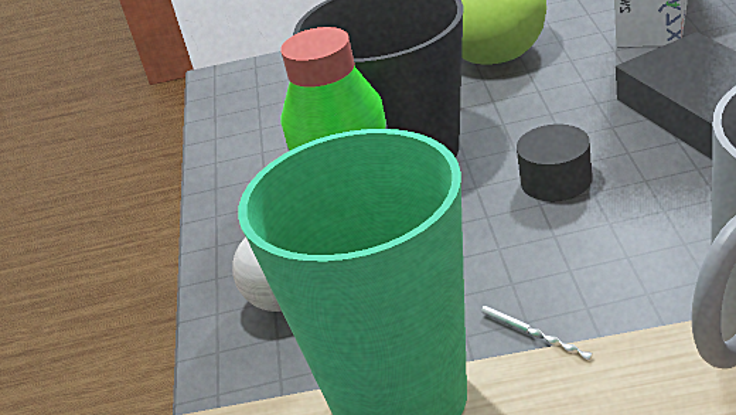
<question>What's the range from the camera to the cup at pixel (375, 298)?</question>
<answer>13.7 inches.</answer>
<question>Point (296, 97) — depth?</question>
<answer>18.2 inches.</answer>
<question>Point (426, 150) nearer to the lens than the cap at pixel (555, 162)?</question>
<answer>Yep.</answer>
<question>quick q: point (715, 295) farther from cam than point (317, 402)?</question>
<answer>Nope.</answer>
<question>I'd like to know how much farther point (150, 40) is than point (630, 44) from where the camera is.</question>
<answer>82.2 inches.</answer>
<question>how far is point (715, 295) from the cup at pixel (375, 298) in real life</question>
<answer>4.5 inches.</answer>
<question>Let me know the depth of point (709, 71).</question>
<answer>21.7 inches.</answer>
